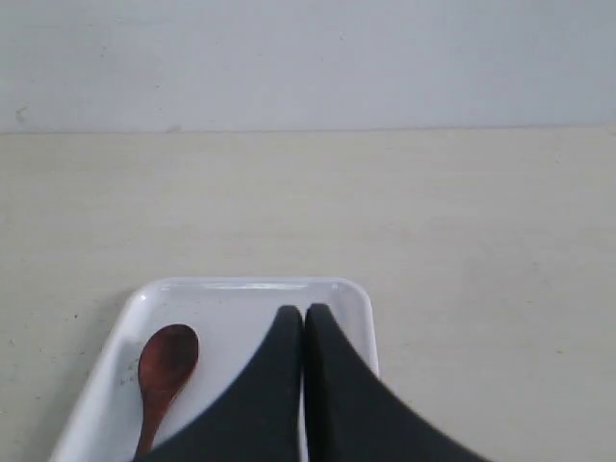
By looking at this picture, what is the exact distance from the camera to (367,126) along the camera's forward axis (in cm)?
69.7

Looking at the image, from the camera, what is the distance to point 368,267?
447mm

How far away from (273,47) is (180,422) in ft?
1.554

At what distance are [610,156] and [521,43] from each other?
18.9 cm

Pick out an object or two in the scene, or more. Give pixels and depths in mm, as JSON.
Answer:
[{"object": "tray", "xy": [232, 299], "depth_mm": 412}, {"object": "wooden spoon", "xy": [165, 370], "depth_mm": 336}]

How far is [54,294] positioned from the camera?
1.387ft

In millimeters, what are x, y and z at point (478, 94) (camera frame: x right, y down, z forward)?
(240, -164, 667)

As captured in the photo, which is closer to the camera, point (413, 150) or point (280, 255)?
point (280, 255)

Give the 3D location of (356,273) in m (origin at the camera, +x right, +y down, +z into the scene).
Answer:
(0.046, 0.057, 0.439)

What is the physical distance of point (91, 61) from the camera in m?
0.638

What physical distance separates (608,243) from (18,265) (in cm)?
57.3

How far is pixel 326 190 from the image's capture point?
0.569m

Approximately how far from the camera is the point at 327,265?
1.477 feet

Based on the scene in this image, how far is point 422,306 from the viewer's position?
40.2 centimetres

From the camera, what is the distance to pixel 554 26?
610 millimetres

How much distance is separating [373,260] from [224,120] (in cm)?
34.9

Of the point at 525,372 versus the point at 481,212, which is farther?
the point at 481,212

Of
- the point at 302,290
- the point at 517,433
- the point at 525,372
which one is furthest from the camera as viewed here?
the point at 302,290
